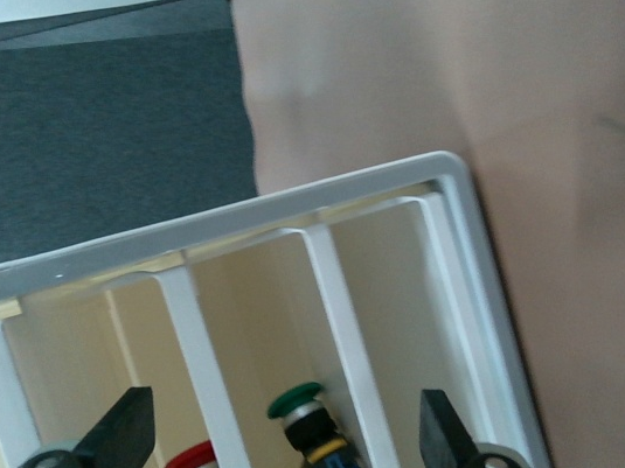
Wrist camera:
The green-capped button near (x=317, y=446) is how far from the camera, in centimetres? Roughly is fine. Answer: Around 25 centimetres.
Can you estimate how far pixel (x=499, y=210) is from the green-capped button near (x=317, y=446), in centimetres? Roughly is fine. Answer: Around 16 centimetres.
Can you tell how far pixel (x=602, y=95) is from the camera, in centimetres? Roughly is fine. Answer: Around 16 centimetres.
In this picture, how far from the camera is pixel (x=499, y=210), in centimetres? Roughly is fine. Answer: Around 23 centimetres.
pixel (x=508, y=100) or pixel (x=120, y=238) nearer to camera Answer: Pixel (x=120, y=238).
How far is pixel (x=294, y=90) from where the picture was taken, in centimetres? Roughly is fine. Answer: Around 43 centimetres.
